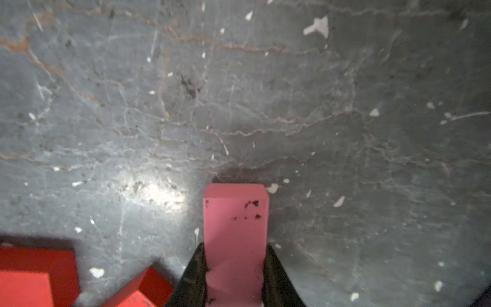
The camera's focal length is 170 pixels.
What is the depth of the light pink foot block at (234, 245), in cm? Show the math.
Actual size ≈ 3.1 cm
Edges: (204, 245), (266, 245)
Apparent size = 266 - 204 = 62 px
Depth = focal length · actual size / apparent size = 170 · 3.1 / 62 = 8.5 cm
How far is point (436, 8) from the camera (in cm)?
7.5
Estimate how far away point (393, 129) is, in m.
0.086
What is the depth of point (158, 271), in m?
0.103
